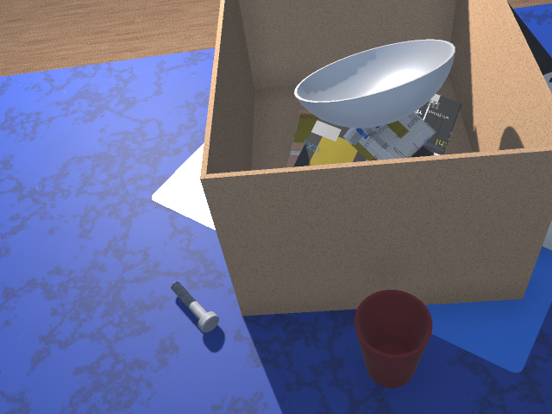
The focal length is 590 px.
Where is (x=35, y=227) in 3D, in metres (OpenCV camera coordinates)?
(-0.315, 0.027, 0.777)

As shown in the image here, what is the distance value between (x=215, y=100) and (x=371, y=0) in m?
0.350

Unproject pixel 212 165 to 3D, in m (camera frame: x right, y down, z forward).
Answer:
(-0.056, -0.037, 0.521)

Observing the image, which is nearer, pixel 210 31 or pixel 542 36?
pixel 542 36

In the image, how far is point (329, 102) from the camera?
0.563 metres

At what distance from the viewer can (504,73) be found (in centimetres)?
61.3

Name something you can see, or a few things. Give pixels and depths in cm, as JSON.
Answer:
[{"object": "bowl", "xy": [376, 78], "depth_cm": 68.5}, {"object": "bolt", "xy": [196, 309], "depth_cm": 64.6}, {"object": "cup", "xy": [392, 334], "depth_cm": 59.5}]

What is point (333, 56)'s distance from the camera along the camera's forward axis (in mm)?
864

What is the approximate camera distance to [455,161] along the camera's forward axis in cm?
47.3

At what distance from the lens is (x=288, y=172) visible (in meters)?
0.482

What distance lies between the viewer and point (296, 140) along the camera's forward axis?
0.810 meters

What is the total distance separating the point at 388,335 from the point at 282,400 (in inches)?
4.89

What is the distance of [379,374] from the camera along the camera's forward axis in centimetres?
55.8

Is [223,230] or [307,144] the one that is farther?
[307,144]

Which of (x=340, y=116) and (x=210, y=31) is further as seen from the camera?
(x=210, y=31)

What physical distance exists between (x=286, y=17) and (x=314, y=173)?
1.337 ft

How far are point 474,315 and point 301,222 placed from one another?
9.04 inches

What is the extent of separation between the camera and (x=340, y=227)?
53.5 centimetres
